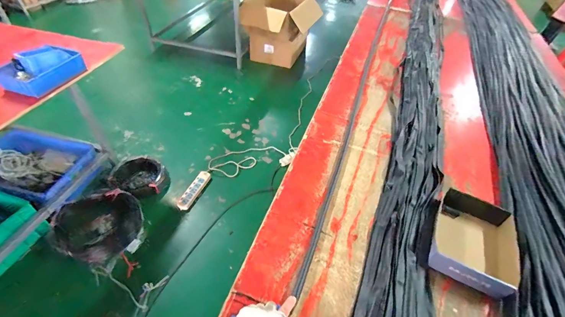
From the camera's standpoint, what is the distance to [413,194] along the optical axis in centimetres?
84.7

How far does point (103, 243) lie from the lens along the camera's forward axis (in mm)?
1489

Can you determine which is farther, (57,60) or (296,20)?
(296,20)

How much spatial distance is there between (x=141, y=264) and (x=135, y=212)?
1.086 feet

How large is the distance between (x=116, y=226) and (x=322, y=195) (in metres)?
1.29

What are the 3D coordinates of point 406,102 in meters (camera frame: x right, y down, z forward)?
(0.541, -0.247, 1.206)

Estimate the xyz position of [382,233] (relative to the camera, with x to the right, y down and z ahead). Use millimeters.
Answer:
(280, 212, 774)

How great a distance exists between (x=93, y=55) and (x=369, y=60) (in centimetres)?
157.9

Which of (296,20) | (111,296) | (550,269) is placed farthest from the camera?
(296,20)

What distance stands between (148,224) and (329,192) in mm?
1182

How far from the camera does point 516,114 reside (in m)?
1.19

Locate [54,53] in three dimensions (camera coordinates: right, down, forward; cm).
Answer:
(-97.0, -44.7, 117.5)

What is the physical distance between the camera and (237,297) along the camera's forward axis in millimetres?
657

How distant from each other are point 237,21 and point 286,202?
2.32 m

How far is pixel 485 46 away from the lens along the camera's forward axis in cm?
163.8

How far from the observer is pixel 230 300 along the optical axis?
65.3 cm

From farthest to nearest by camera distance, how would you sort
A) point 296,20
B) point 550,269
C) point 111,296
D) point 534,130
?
point 296,20, point 111,296, point 534,130, point 550,269

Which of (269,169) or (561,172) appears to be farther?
(269,169)

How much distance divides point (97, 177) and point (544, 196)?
7.273 ft

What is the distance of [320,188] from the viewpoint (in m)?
0.90

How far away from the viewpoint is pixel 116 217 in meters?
1.58

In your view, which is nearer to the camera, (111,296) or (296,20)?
(111,296)

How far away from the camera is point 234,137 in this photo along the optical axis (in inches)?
84.86
